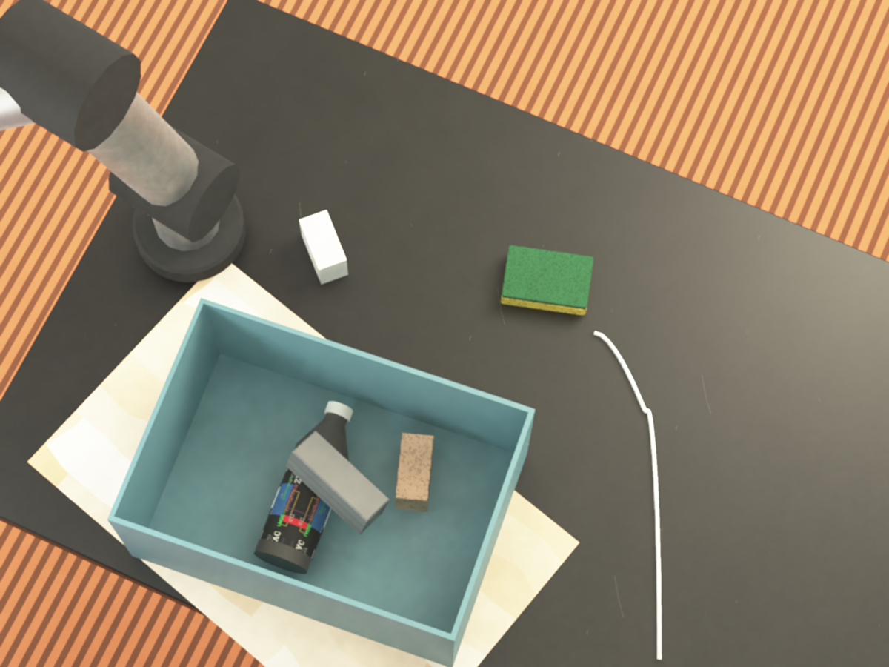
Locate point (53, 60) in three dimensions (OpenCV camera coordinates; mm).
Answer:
(-340, -238, 1598)

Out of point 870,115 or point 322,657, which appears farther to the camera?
point 870,115

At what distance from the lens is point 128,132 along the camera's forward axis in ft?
5.763

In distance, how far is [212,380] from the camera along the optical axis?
2122 mm

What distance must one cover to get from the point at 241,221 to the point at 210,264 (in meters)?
0.066

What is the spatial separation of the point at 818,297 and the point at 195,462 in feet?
2.475

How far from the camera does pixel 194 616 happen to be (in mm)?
2907

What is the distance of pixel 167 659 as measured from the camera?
288.5 centimetres

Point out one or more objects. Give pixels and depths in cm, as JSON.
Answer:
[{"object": "sponge", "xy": [547, 280], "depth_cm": 214.2}, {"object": "box", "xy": [414, 472], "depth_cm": 203.4}]

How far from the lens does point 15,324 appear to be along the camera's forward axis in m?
3.070

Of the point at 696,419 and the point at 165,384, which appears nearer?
the point at 165,384

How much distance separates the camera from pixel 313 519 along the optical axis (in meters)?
2.011

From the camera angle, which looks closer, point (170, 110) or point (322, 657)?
point (322, 657)

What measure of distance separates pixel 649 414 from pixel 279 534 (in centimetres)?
44.9

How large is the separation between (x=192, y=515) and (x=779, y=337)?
71.1cm

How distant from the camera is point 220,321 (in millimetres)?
2015

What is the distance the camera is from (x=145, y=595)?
9.575ft

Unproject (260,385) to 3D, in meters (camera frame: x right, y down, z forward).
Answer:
(-0.213, 0.060, 2.121)
